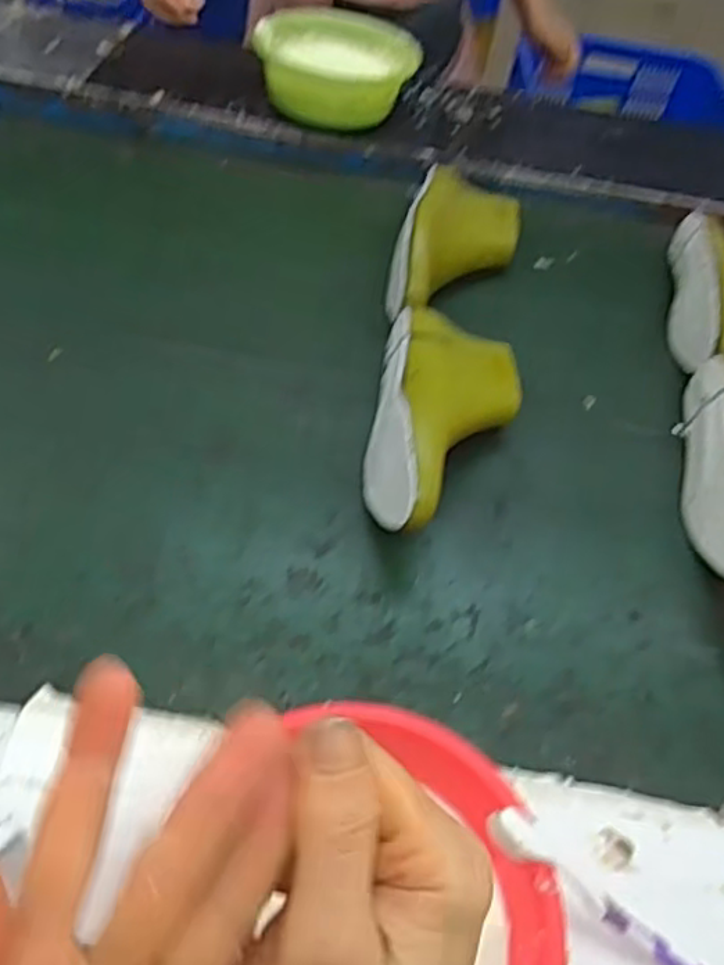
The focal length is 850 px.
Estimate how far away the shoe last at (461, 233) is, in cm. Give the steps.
Edges: (459, 174), (389, 319)
Real size ≈ 16.4 cm
Size in pixels = √((459 − 389)² + (319 − 174)²) = 161 px
Depth = focal length × real size ÷ size in pixels = 850 × 16.4 ÷ 161 = 86.6 cm
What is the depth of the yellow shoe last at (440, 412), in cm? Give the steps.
Edges: (438, 313), (394, 533)
Real size ≈ 18.5 cm
Size in pixels = √((438 − 394)² + (533 − 313)²) = 224 px
Depth = focal length × real size ÷ size in pixels = 850 × 18.5 ÷ 224 = 70.2 cm
